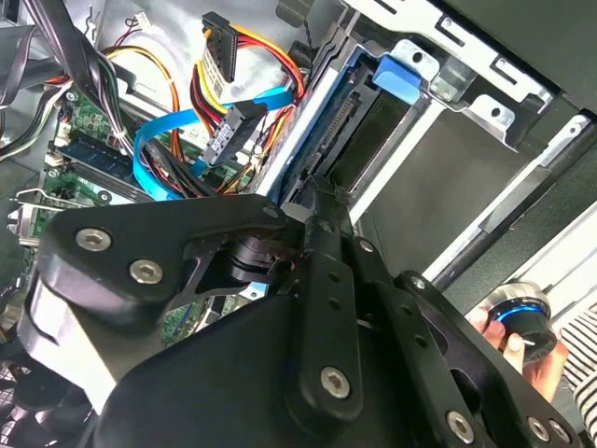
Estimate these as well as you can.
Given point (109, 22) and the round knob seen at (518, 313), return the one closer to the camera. Point (109, 22) is the nearer one.
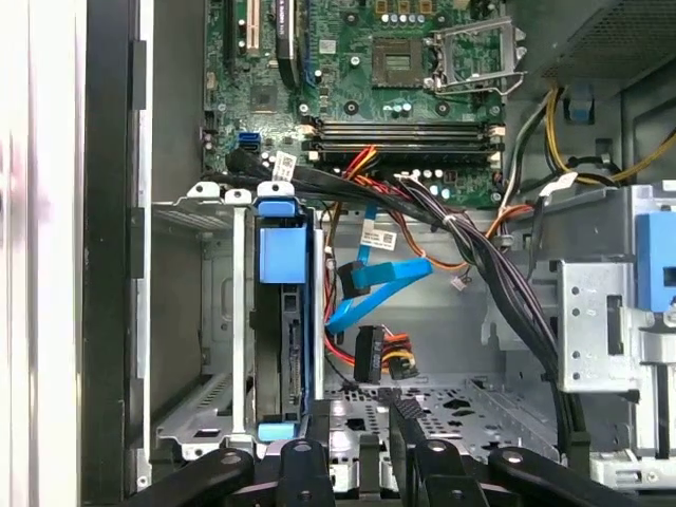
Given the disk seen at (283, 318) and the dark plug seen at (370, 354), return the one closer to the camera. The dark plug is the nearer one.
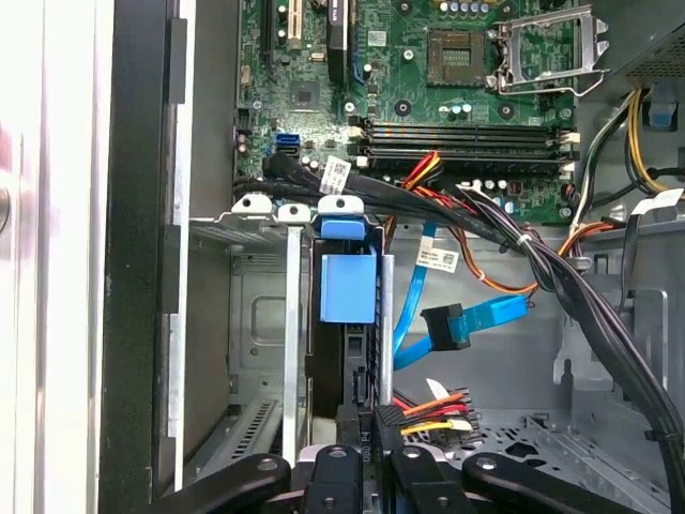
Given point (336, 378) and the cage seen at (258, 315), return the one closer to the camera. Point (336, 378) is the nearer one.
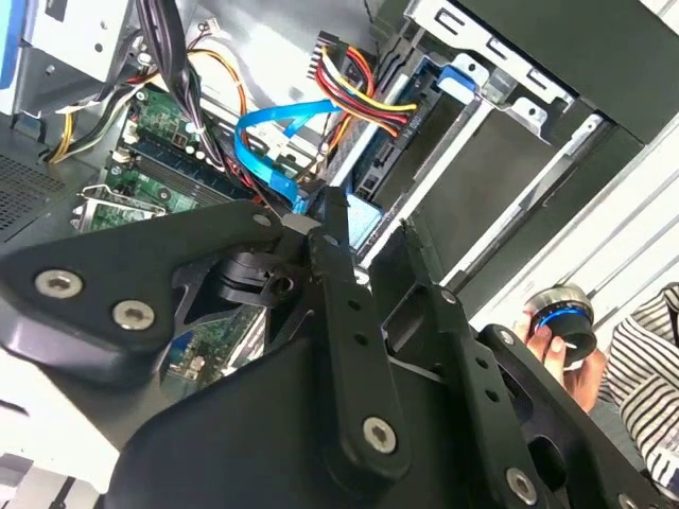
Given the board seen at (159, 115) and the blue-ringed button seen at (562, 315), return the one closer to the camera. The board is the nearer one.
